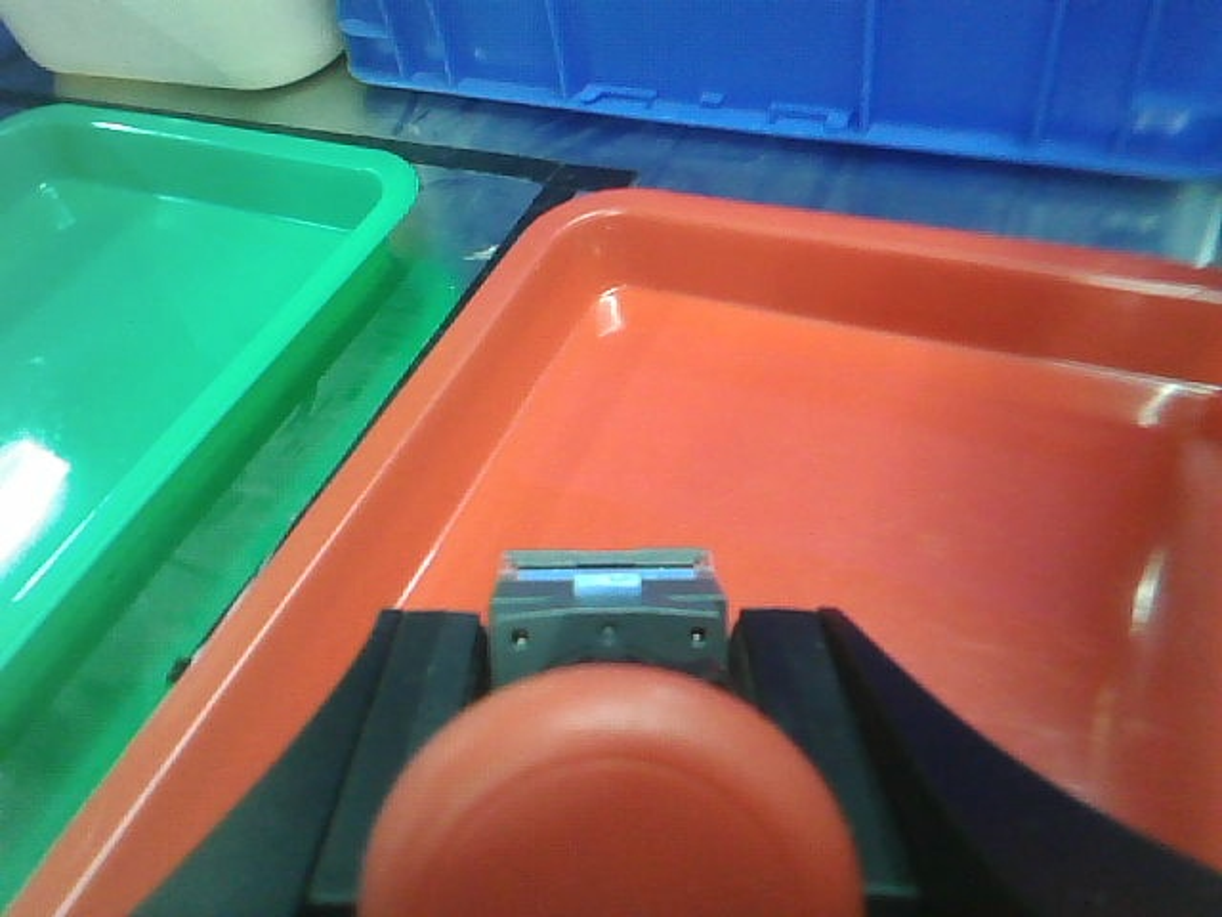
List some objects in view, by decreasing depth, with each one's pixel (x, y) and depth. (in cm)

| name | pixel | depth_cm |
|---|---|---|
| white plastic container | [251, 44] | 48.7 |
| green plastic tray | [167, 283] | 40.8 |
| blue plastic crate | [1117, 86] | 33.4 |
| orange plastic tray | [1003, 459] | 28.0 |

